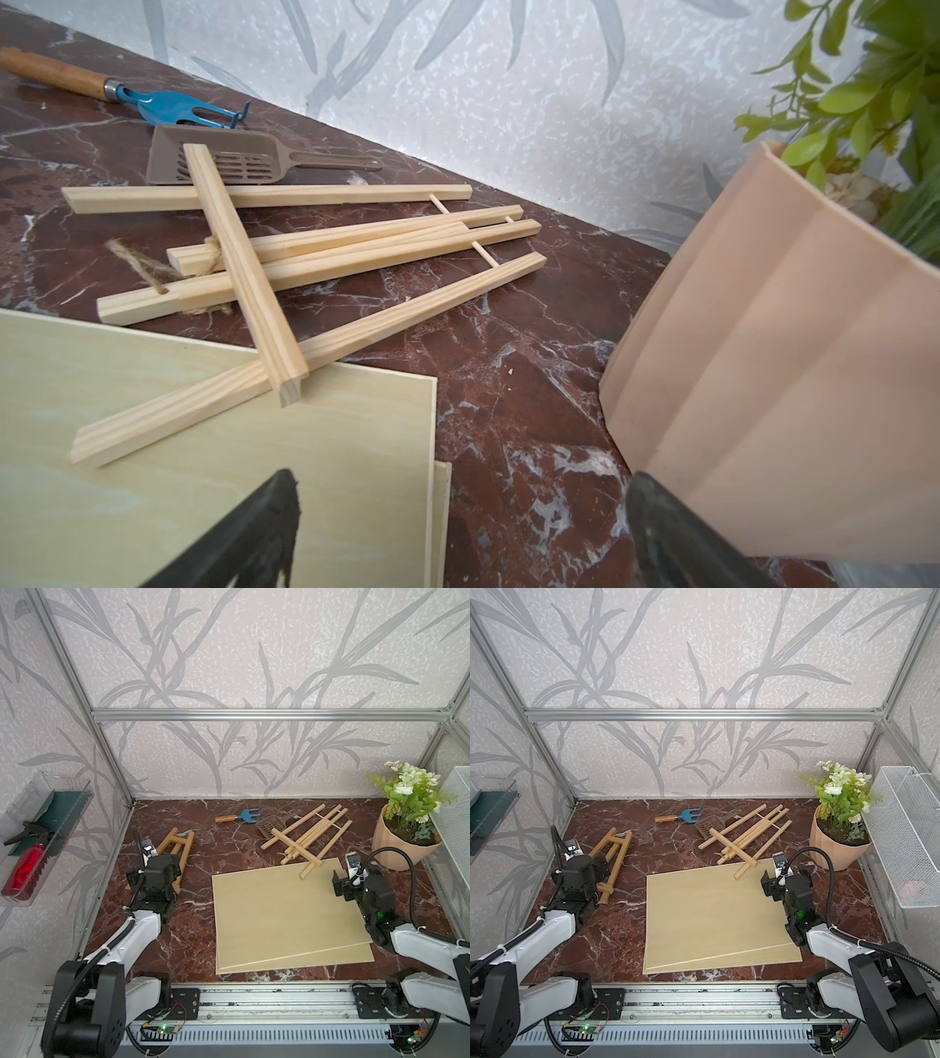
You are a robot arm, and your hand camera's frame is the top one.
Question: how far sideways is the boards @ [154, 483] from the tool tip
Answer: 5.5 in left.

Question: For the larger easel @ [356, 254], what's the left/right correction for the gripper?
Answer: 3.4 in left.

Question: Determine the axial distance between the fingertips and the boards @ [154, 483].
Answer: 1.3 in.

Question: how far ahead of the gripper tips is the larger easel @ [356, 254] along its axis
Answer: 7.5 in.

